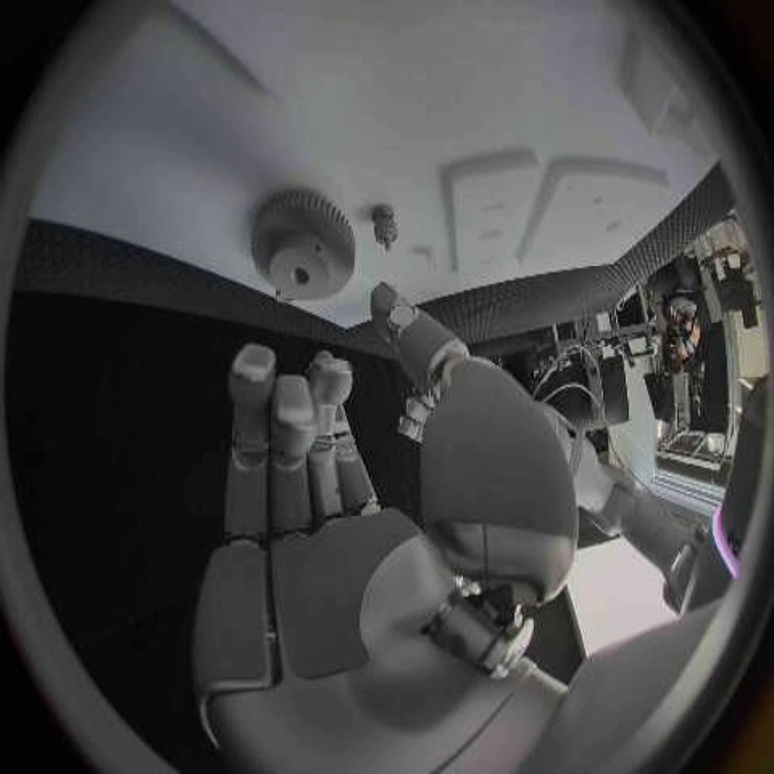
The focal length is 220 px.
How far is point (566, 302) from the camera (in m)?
0.315
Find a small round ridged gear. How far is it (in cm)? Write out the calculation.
Location: (302, 242)
Edge pixels: (303, 191), (303, 299)
Size in pixels = 299 - 191 = 108 px
True size: about 5.0 cm
Depth = focal length * true size / size in pixels = 220 * 5.0 / 108 = 10.2 cm
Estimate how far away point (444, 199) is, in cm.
10.7
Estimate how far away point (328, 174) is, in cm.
8.3
